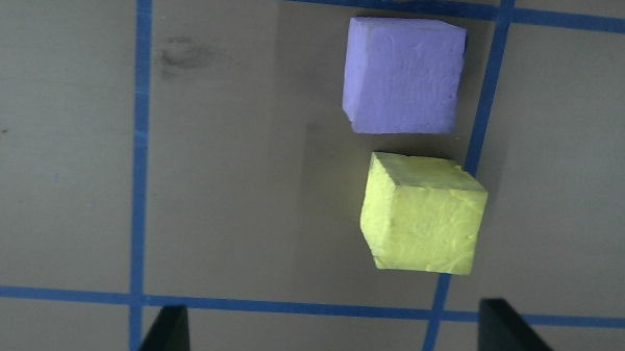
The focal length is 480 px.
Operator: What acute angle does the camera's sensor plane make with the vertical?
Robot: Approx. 67°.
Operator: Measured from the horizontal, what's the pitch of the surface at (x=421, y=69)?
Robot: Approx. 5°.
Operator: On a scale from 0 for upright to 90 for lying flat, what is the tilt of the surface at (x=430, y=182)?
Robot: Approx. 2°.
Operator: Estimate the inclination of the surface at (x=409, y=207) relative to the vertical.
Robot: Approx. 89°.
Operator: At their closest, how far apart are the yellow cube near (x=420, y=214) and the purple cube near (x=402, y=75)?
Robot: Approx. 3.1 cm.
